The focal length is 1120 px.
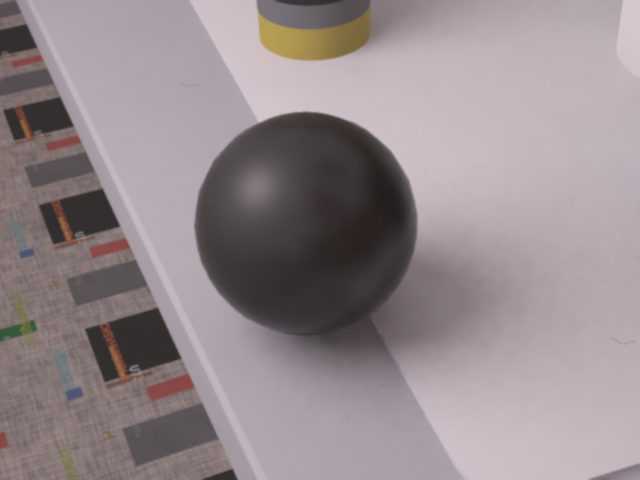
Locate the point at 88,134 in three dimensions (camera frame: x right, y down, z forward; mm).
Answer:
(-95, -43, 459)

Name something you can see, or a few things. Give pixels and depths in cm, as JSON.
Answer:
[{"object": "ball", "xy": [306, 223], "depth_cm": 30.3}]

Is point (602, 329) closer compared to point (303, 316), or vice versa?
point (303, 316)

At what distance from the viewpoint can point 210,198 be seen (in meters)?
0.32

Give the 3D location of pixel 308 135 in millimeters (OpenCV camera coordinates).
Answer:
(-3, -29, 313)

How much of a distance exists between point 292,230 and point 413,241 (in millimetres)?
42

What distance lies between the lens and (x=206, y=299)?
0.36 m

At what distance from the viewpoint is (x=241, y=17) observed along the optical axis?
518mm

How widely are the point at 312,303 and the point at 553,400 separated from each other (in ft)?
0.25

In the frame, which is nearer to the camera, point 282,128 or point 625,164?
point 282,128

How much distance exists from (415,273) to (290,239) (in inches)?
3.01

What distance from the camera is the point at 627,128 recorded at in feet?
1.42

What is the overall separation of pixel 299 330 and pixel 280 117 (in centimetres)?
6.2

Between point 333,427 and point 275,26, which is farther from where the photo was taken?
point 275,26

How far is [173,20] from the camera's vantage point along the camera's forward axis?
1.711 ft

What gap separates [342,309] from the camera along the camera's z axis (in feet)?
1.04

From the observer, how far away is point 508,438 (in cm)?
31.0

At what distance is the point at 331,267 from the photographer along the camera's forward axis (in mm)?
306
